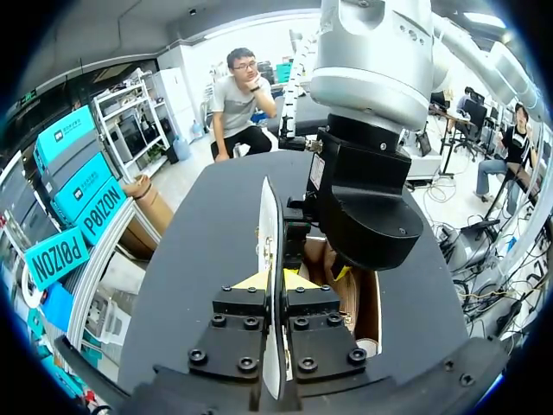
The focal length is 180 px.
1. Could you estimate how far the point at [171, 87] is from the camera? In centimeters, please. Digits only.
304.6
2. Relative to the camera, is the point at [404, 269] nearer than the point at [360, 220]?
no
3. Give me the range from the camera to the point at [328, 313]. In centimeters, please. Digits only.
7.4
4. Checking: how far is the point at [171, 87] from the point at [311, 294]? In centimeters, please. Digits only.
472.1
